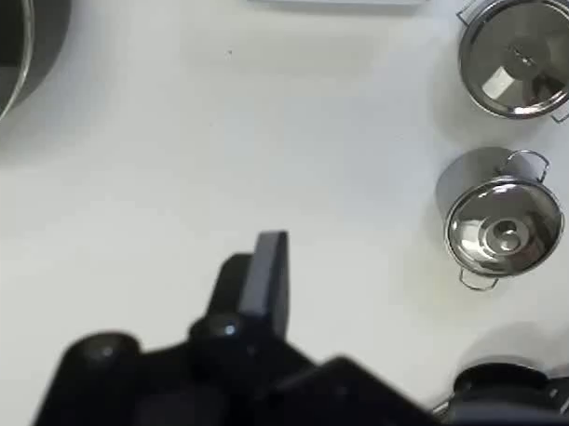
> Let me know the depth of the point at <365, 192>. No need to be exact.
0.61 m
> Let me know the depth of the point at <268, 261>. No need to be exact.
0.14 m
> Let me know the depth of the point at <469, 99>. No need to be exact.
0.56 m
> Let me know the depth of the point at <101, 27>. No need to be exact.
0.56 m
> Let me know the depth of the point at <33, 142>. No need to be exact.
0.62 m
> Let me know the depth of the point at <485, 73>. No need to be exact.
0.51 m
